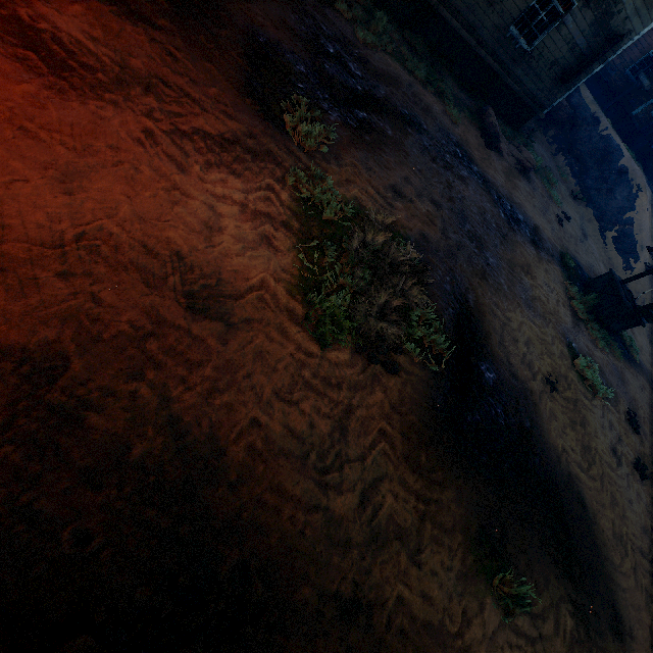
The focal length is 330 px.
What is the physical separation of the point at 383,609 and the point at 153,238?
372 cm

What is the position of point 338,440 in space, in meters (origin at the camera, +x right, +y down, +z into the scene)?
(0.11, 1.10, 3.15)

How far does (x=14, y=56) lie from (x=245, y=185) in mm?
2089

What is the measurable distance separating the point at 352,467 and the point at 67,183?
3.43 meters

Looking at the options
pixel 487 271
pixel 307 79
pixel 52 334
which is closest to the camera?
pixel 52 334

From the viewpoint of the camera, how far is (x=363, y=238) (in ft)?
12.7

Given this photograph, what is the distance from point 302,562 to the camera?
2539 mm

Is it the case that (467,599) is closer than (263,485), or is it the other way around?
(263,485)

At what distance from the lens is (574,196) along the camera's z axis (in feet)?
53.1

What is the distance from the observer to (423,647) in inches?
110

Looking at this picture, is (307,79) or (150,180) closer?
(150,180)

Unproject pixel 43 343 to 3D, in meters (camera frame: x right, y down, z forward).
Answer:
(-1.87, 0.11, 2.15)

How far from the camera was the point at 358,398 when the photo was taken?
11.3 feet

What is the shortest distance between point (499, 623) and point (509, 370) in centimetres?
345

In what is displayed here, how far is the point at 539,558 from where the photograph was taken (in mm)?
4141

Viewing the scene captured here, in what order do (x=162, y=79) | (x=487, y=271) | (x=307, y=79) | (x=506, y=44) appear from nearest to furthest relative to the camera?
(x=162, y=79) < (x=307, y=79) < (x=487, y=271) < (x=506, y=44)

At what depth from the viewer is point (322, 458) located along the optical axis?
117 inches

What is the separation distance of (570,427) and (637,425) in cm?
388

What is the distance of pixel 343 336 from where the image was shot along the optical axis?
3.57 metres

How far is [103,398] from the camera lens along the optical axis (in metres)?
2.22

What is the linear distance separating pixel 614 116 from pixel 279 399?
30.1 meters

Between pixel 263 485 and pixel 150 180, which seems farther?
pixel 150 180

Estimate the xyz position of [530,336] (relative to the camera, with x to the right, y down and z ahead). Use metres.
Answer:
(4.07, 0.19, 6.54)
